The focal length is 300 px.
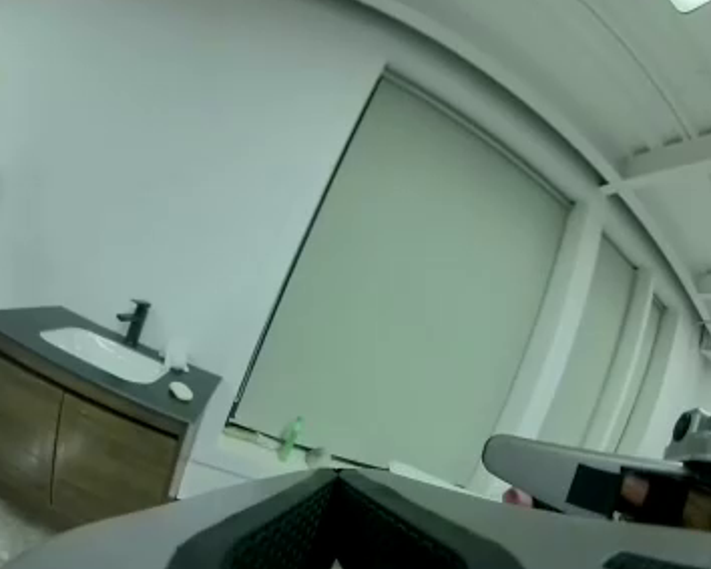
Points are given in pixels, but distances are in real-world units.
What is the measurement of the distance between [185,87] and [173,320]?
1027mm

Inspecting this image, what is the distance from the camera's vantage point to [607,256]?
204.7 cm

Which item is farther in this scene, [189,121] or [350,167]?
[350,167]

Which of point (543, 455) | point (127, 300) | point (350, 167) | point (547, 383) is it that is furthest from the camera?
point (547, 383)

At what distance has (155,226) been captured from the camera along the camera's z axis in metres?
1.080

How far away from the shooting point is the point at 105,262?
1.014 metres

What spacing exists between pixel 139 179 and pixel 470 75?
1.781 m

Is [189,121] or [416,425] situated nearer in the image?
[189,121]

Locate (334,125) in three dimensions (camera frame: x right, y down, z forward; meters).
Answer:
(-0.087, -0.717, 1.306)

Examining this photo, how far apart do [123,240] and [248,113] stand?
747 millimetres

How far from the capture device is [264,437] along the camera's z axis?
1.317 meters

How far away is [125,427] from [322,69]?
162.4 centimetres

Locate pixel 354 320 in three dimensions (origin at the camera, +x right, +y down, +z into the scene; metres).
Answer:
(-0.004, 0.177, 1.480)

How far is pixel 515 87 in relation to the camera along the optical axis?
1513 mm

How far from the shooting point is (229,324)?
3.779ft

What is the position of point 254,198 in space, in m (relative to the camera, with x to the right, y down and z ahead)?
(-0.411, -0.362, 1.198)

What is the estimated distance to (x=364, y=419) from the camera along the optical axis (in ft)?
4.870

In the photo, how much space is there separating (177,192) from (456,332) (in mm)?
1543

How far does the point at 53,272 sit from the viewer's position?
0.940m

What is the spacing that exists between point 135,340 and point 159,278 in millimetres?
267

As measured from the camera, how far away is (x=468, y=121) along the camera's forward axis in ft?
5.559

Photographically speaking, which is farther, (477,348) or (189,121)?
(477,348)

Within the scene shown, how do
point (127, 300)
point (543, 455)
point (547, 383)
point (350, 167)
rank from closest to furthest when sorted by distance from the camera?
1. point (543, 455)
2. point (127, 300)
3. point (350, 167)
4. point (547, 383)
